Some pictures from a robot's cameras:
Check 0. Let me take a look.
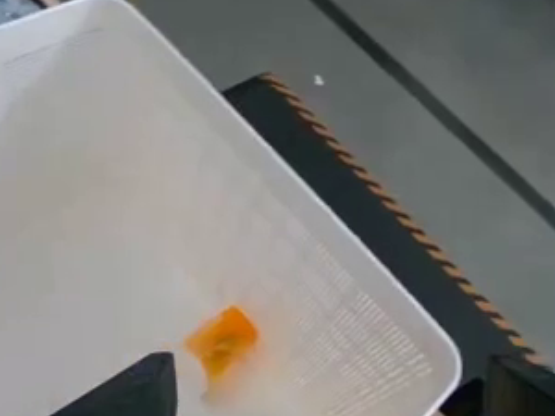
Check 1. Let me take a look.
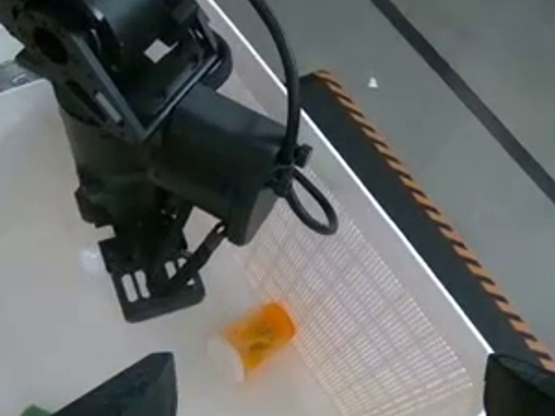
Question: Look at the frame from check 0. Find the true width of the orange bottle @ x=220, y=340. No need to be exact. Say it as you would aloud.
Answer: six centimetres

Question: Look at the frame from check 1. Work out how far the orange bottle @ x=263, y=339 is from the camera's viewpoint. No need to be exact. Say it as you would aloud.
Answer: fifty-three centimetres

